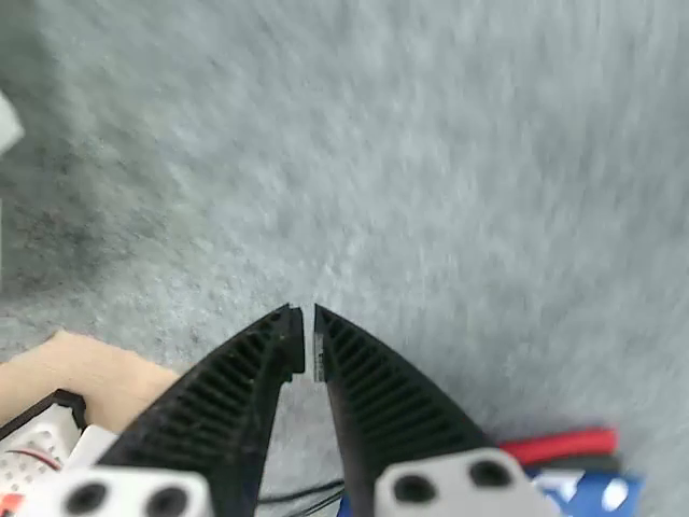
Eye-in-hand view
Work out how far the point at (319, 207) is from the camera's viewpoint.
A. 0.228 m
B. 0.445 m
A
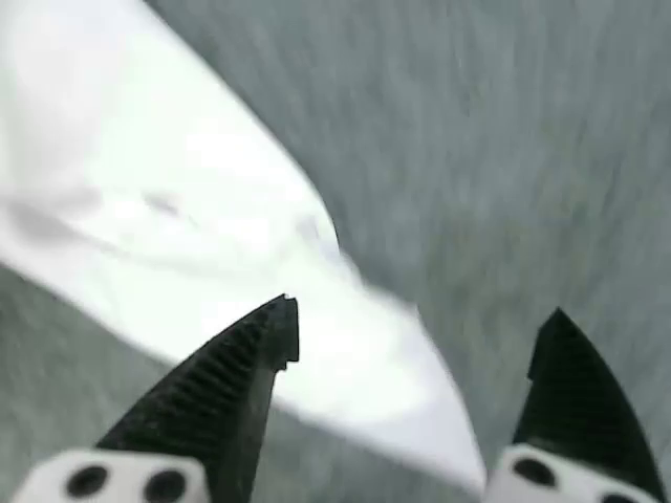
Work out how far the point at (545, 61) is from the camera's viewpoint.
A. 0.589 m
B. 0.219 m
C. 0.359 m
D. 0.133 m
B
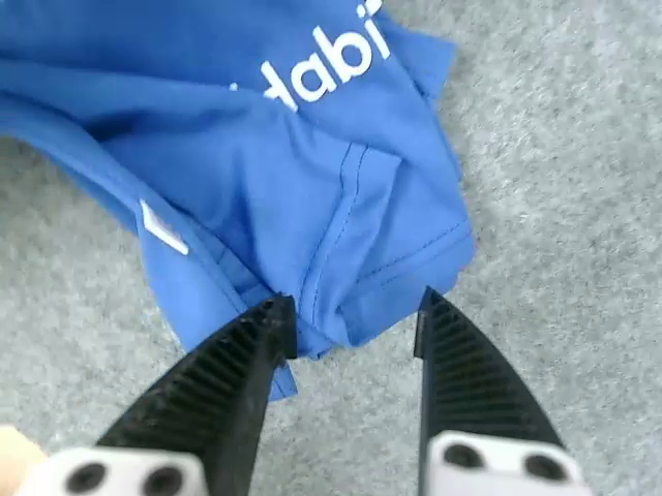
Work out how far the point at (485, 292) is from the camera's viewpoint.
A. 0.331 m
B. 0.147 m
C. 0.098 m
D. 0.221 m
D
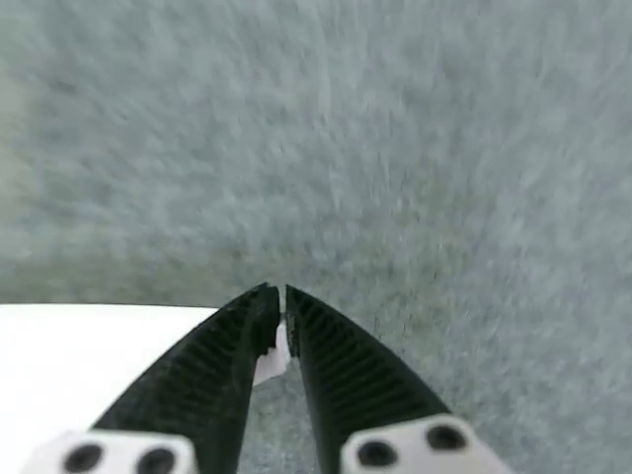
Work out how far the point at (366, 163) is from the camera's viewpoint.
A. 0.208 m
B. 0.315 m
A
